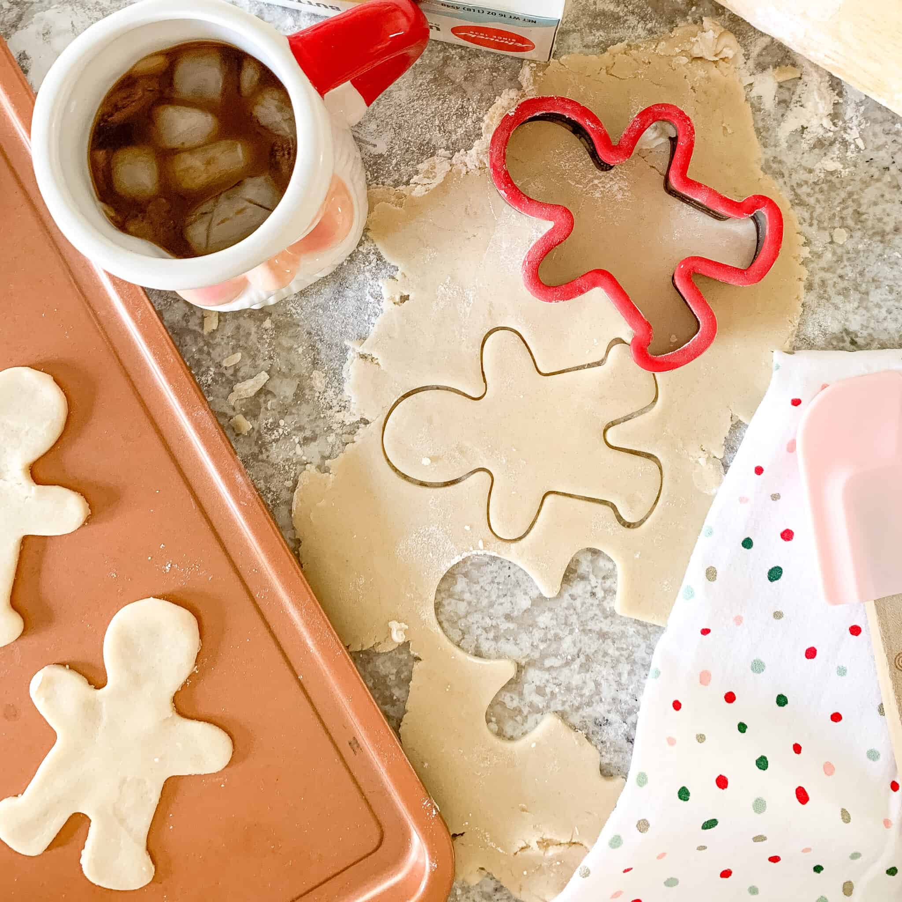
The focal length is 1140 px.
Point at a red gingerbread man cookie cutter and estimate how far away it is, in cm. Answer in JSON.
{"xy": [673, 186], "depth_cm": 36.3}
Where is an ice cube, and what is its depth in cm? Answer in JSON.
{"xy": [231, 215], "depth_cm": 31.5}
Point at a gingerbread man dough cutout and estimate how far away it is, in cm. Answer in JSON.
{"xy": [529, 437], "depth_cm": 37.0}
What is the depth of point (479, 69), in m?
0.372
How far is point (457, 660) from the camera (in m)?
0.370
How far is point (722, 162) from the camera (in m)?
0.371
